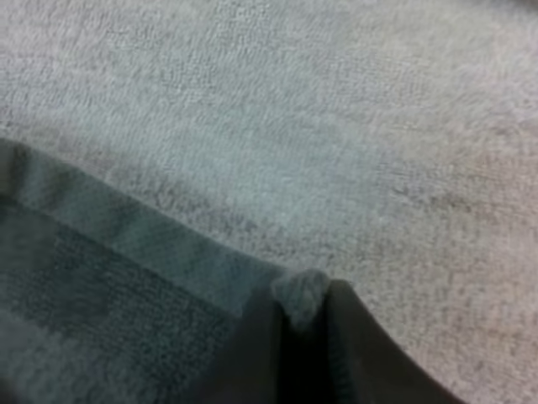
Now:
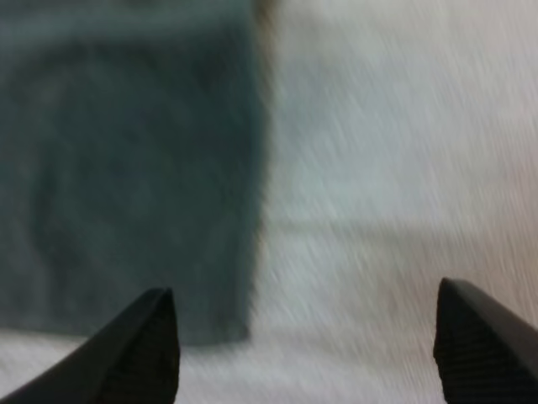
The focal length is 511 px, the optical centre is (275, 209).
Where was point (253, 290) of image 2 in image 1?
out of view
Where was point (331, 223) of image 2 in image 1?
out of view
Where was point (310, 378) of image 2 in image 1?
out of view
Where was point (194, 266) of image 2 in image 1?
out of view
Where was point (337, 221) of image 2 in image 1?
out of view
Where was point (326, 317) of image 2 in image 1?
out of view
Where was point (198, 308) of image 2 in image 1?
out of view
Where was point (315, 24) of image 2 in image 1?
out of view
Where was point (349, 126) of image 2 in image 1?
out of view
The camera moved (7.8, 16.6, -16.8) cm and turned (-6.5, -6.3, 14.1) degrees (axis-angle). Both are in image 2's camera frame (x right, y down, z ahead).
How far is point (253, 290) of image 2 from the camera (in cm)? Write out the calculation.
Match in image 1: out of view, so can't triangulate
Depth by eye ~ 31.6 cm
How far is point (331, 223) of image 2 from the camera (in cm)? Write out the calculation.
Match in image 1: out of view, so can't triangulate
Depth by eye ~ 31.4 cm
